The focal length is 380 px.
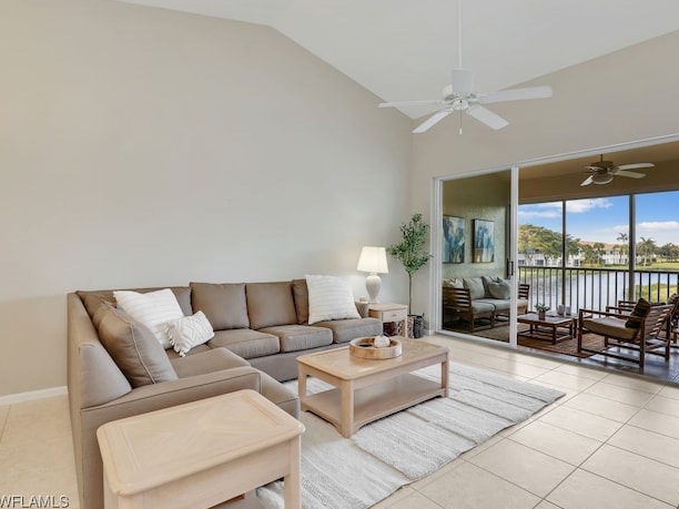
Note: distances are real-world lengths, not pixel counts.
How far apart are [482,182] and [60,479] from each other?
5271 mm

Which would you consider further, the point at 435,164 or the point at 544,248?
the point at 544,248

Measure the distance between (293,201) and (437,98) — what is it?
2.35 metres

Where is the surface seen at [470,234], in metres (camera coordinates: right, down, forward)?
(1.92, -0.29, 5.62)

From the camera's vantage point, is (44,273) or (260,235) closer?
(44,273)

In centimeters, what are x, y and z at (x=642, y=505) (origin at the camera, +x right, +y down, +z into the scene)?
(151, 125, 193)

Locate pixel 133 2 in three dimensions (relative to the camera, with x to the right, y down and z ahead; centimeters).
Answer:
(-195, -239, 360)

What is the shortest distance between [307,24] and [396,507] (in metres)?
4.57

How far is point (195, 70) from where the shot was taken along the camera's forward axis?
3968mm

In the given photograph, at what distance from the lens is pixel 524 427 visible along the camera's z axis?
2.75 metres

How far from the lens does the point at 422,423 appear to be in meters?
2.77

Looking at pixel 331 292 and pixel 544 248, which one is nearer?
pixel 331 292

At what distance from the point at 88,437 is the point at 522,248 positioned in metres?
6.75

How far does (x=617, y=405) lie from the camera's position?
312cm

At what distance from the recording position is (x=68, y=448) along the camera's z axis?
96.6 inches

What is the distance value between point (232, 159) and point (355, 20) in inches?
78.6

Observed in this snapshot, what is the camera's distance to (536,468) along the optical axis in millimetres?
2233

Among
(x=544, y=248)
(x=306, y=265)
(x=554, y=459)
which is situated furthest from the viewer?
(x=544, y=248)

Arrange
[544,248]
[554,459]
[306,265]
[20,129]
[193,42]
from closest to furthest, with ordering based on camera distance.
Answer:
[554,459], [20,129], [193,42], [306,265], [544,248]

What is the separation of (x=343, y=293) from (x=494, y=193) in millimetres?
2549

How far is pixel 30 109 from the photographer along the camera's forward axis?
10.5ft

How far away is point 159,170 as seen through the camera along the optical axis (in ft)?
12.5

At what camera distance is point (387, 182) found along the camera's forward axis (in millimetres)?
5675
